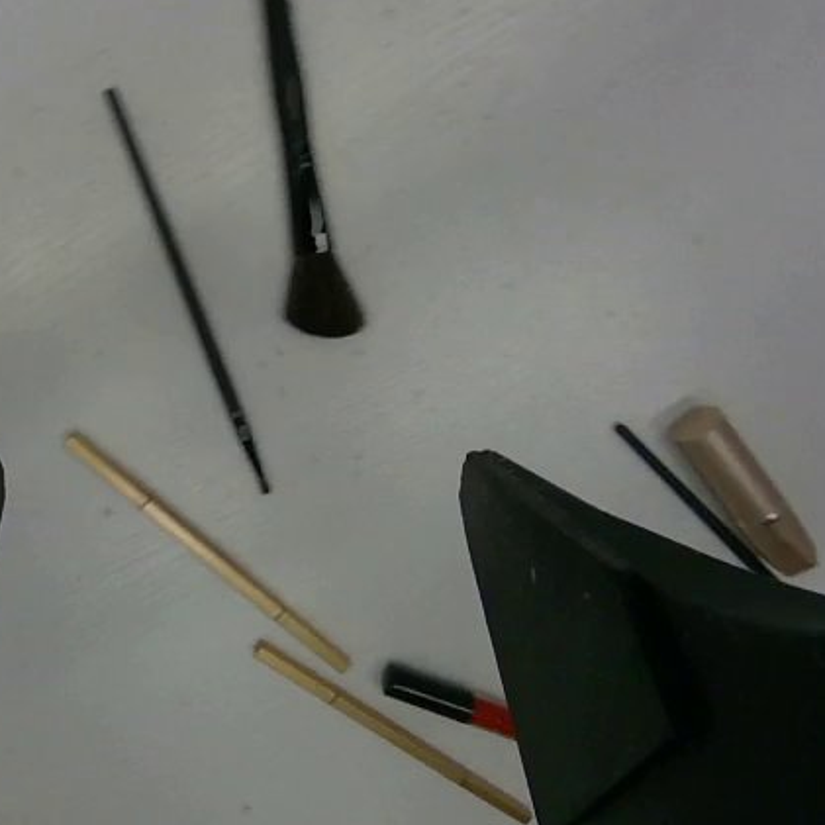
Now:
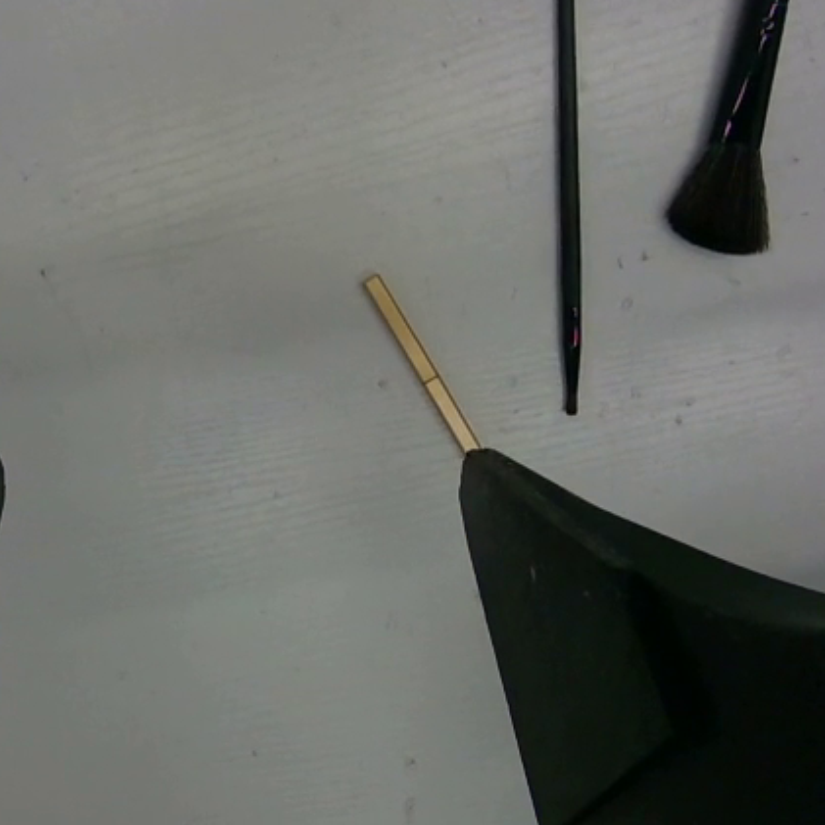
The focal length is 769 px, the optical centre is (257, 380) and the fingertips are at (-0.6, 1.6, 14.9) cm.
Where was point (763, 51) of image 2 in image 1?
[304, 176]
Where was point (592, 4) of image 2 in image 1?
[166, 170]
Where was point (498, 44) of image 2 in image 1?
[103, 220]
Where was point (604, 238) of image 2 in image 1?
[242, 348]
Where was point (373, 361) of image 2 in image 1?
[95, 496]
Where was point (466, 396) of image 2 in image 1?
[179, 502]
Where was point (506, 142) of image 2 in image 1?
[134, 292]
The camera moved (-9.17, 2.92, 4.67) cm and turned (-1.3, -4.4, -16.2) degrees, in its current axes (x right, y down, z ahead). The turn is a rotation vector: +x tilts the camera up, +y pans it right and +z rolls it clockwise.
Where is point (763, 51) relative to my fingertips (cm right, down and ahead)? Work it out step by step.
Match in image 1: (304, 176)
Lens distortion: small
Corrected for the turn = (304, 176) rotated by (1.3, 4.4, 16.2) degrees = (422, 185)
Disparity in x = 422 - 763 = -341 px
Pixels from centre = 422 - 257 = 165 px
Depth = (focal length * move right - pixels from centre * move ahead) / disparity = (769 * (-9.17) - 165 * 4.67) / (-341) = (-7051.73 - 770.55) / (-341) = -7822.28 / (-341) = 22.9 cm
Right of the camera ~ 15.3 cm
Down from the camera ~ -9.9 cm
Offset = (right, down, depth) - fingertips = (15.3, -9.9, 22.9) - (-0.6, 1.6, 14.9) = (15.9, -11.5, 8.0) cm
Between the fingers? no
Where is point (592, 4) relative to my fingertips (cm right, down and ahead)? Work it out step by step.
Match in image 1: (166, 170)
Lens distortion: small
Corrected for the turn = (166, 170) rotated by (1.3, 4.4, 16.2) degrees = (289, 143)
Disparity in x = 289 - 592 = -303 px
Pixels from centre = 289 - 257 = 32 px
Depth = (focal length * move right - pixels from centre * move ahead) / disparity = (769 * (-9.17) - 32 * 4.67) / (-303) = (-7051.73 - 149.44) / (-303) = -7201.17 / (-303) = 23.8 cm
Right of the camera ~ 10.5 cm
Down from the camera ~ -11.8 cm
Offset = (right, down, depth) - fingertips = (10.5, -11.8, 23.8) - (-0.6, 1.6, 14.9) = (11.1, -13.4, 8.9) cm
Between the fingers? no
